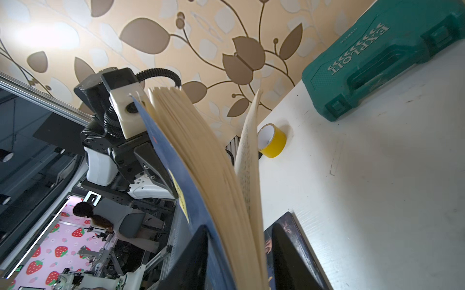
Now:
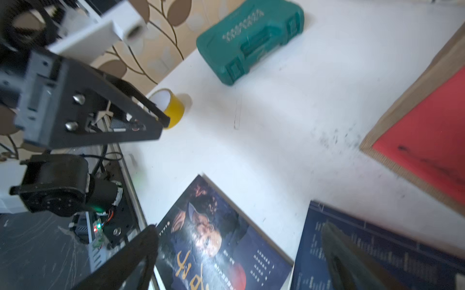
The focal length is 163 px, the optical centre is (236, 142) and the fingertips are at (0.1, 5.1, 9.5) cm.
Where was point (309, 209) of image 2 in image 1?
out of view
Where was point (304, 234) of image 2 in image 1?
out of view
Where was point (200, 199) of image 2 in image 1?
[285, 236]
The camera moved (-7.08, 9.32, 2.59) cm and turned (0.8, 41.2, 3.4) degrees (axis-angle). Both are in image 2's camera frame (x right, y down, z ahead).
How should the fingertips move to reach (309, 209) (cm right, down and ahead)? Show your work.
In image 1: out of view, so can't triangulate
Depth by eye ≈ 23.7 cm
Right of the camera ≈ 10.6 cm
Down from the camera ≈ 9.1 cm
Offset = (right, down, depth) - fingertips = (10.6, 9.1, 23.7) - (0.1, 5.1, 9.5) = (10.5, 4.0, 14.2) cm
Between the fingers? no
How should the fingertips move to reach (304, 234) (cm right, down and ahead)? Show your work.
In image 1: out of view, so can't triangulate
Depth by eye ≈ 22.4 cm
Right of the camera ≈ 9.3 cm
Down from the camera ≈ 11.8 cm
Offset = (right, down, depth) - fingertips = (9.3, 11.8, 22.4) - (0.1, 5.1, 9.5) = (9.2, 6.7, 12.9) cm
Between the fingers? no
